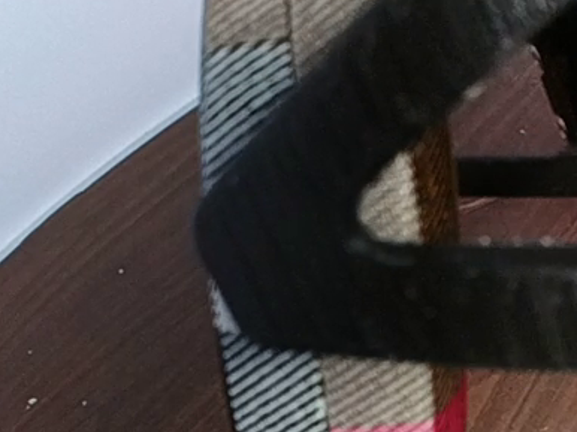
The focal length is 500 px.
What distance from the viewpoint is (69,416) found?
0.350 metres

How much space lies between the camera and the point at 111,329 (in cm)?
39.6

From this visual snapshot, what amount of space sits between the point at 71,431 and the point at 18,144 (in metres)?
0.294

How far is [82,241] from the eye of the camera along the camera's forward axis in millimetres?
470

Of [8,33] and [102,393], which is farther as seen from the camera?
[8,33]

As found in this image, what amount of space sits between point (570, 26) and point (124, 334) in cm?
37.9

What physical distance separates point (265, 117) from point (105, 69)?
1.699 ft

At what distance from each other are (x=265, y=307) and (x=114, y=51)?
524 millimetres

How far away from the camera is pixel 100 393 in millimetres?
359

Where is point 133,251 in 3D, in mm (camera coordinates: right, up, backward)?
(-142, -31, -446)

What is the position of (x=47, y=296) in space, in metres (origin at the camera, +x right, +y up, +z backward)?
(-0.228, -0.070, -0.434)

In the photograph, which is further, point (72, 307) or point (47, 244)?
point (47, 244)

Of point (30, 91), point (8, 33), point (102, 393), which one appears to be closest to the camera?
point (102, 393)

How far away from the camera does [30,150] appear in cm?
48.8

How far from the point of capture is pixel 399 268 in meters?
0.046

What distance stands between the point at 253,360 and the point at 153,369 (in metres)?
0.340

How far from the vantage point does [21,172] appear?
48.9cm

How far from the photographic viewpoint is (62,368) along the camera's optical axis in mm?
380

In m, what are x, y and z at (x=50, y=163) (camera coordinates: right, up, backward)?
(-0.261, 0.060, -0.510)

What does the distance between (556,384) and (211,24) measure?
13.07 inches

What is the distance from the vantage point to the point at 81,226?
48.3cm

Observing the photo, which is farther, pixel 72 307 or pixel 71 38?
pixel 71 38

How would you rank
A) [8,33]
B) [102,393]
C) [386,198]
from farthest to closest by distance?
[8,33] > [102,393] > [386,198]
